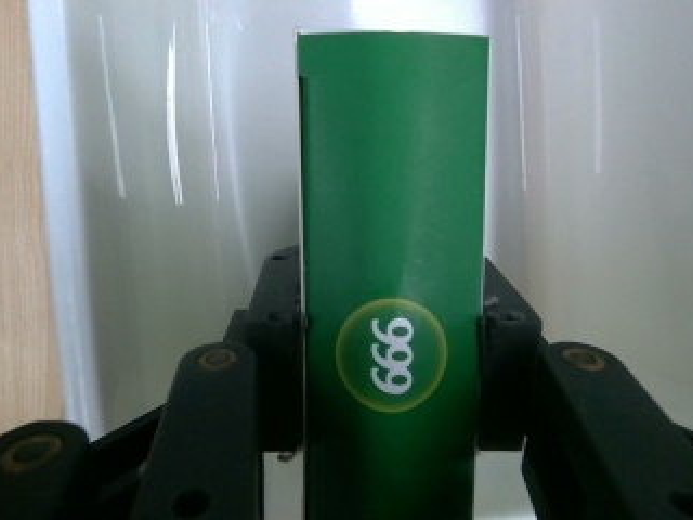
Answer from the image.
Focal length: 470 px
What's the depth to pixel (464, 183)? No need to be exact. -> 7 cm
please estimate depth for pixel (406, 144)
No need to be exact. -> 7 cm
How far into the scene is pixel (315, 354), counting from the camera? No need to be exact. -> 8 cm
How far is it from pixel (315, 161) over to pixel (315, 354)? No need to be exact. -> 3 cm
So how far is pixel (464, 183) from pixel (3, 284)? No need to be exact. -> 22 cm
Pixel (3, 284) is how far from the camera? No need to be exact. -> 21 cm
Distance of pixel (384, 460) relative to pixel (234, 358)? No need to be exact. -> 3 cm
